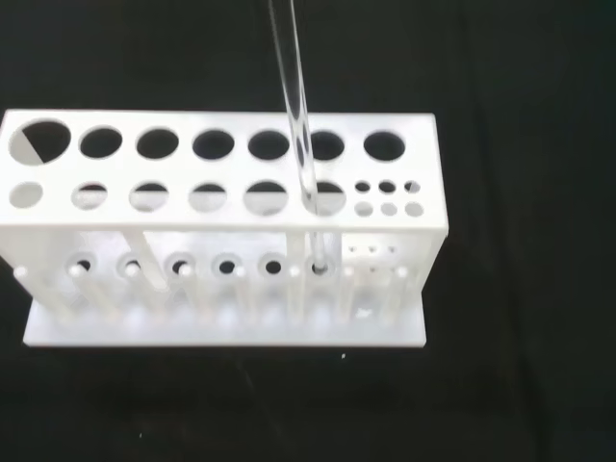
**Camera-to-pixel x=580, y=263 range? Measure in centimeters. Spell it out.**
thirty-seven centimetres

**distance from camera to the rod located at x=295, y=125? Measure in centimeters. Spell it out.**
twenty-four centimetres

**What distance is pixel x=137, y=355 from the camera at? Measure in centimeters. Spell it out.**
thirty-four centimetres

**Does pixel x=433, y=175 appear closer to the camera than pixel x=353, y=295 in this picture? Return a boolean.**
true

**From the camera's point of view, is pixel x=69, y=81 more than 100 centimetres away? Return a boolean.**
false

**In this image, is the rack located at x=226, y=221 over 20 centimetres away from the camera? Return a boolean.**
true

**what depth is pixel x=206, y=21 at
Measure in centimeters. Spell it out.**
forty-seven centimetres

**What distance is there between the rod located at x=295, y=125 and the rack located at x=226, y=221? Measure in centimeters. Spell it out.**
seven centimetres

